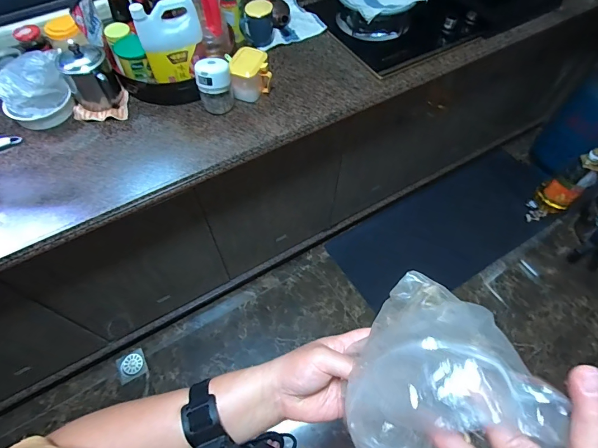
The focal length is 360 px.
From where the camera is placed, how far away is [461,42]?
1179 mm

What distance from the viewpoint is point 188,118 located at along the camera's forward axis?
0.973 metres

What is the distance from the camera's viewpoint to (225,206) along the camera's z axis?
1092 mm

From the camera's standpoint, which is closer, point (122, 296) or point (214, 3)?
point (214, 3)

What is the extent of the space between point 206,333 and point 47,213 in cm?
79.5

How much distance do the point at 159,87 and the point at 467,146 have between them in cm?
152.4

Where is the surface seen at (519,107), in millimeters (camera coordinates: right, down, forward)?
(1163, -613, 1937)

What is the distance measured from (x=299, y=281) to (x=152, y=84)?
94.5 centimetres

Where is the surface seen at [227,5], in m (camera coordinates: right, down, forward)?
(-0.205, -0.628, 1.050)

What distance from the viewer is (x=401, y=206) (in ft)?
5.839

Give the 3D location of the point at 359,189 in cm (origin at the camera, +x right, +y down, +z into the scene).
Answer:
(26.0, -14.5, 154.4)

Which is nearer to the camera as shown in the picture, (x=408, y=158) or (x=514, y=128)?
(x=408, y=158)

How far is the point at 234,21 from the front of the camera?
109.3cm

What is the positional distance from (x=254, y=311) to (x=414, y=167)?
39.95 inches

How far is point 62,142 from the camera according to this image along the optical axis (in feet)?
2.968

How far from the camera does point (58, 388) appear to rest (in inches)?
51.63

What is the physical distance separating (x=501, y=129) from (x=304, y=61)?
1.361m

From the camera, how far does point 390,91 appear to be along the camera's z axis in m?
1.044

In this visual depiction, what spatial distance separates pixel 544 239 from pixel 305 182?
50.53 inches

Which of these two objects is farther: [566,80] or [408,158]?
[566,80]

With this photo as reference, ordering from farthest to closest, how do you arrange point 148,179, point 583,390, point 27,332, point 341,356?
point 27,332, point 148,179, point 341,356, point 583,390

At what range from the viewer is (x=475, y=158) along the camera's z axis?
1993 mm

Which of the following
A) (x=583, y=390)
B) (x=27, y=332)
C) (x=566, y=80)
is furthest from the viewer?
(x=566, y=80)
